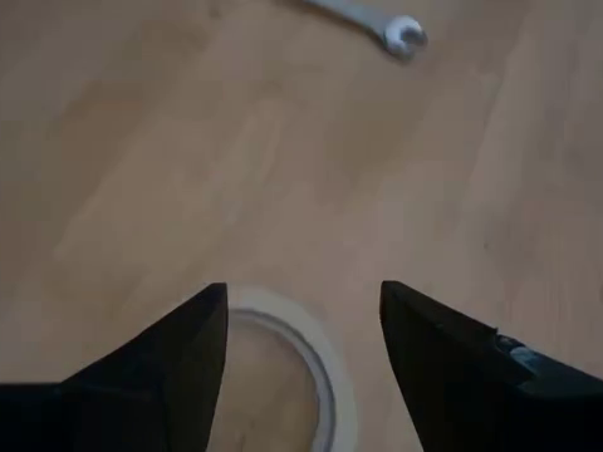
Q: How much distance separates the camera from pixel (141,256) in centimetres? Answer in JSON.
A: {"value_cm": 19.3}
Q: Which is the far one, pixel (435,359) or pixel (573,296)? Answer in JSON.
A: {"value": "pixel (573,296)"}
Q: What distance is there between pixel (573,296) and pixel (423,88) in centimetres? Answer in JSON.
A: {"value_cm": 14.8}
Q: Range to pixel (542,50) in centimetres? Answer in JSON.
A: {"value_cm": 29.9}
